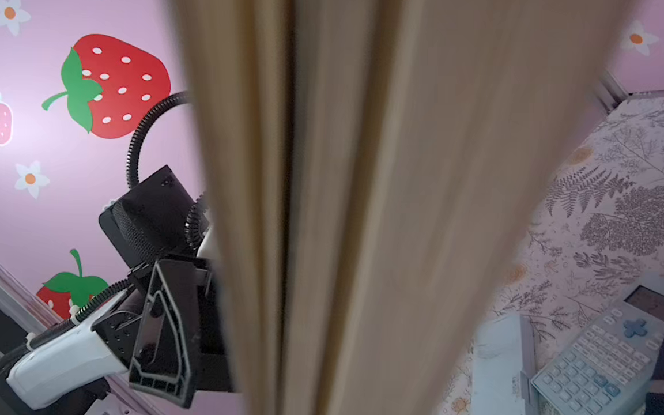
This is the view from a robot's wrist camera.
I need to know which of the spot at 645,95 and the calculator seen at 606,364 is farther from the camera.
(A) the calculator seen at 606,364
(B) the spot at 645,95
(B) the spot at 645,95
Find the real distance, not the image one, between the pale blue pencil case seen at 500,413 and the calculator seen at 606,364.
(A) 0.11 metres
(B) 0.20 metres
(A) 0.11 metres
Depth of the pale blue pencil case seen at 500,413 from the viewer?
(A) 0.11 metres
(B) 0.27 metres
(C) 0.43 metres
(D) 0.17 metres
(C) 0.43 metres
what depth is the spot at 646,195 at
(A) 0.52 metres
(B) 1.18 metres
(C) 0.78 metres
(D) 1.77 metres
(A) 0.52 metres
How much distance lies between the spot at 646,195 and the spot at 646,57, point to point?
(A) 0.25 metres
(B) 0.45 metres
(A) 0.25 metres
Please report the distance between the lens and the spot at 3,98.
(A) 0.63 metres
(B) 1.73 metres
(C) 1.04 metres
(A) 0.63 metres
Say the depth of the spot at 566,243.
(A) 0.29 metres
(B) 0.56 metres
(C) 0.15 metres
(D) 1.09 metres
(B) 0.56 metres
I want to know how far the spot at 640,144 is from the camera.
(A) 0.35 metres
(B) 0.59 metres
(B) 0.59 metres
